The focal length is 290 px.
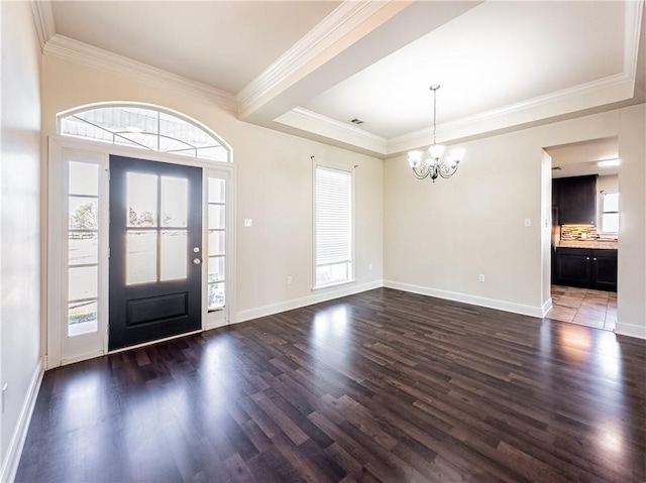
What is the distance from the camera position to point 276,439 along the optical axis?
6.08 ft

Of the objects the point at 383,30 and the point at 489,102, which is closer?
the point at 383,30

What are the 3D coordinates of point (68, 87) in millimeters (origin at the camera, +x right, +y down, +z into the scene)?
(-2539, -1538, 2848)

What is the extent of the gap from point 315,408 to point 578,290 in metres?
6.67

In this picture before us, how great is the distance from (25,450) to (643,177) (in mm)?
6309

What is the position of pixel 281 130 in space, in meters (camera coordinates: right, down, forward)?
(-0.66, -1.76, 4.52)

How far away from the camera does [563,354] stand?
3047 millimetres

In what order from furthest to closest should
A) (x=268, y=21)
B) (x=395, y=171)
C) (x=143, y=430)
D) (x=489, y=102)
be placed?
(x=395, y=171) → (x=489, y=102) → (x=268, y=21) → (x=143, y=430)

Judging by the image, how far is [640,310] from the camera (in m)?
3.54

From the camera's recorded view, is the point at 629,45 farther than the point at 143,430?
Yes

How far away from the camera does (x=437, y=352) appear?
313 centimetres

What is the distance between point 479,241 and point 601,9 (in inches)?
128

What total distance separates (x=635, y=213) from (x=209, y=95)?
18.4 ft

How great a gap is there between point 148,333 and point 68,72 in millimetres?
2858

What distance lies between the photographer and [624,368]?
2.72 metres

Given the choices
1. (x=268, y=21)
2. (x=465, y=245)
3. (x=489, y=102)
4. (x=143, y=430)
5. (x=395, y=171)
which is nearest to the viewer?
(x=143, y=430)

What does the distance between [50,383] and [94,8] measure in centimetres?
322

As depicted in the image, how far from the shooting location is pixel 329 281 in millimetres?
5457

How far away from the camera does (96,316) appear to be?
3.04m

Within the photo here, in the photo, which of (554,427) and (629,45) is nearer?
(554,427)

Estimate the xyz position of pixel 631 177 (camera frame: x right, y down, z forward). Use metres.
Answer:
(3.84, -0.79, 3.56)

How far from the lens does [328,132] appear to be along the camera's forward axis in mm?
4855

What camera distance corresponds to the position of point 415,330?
12.4 feet
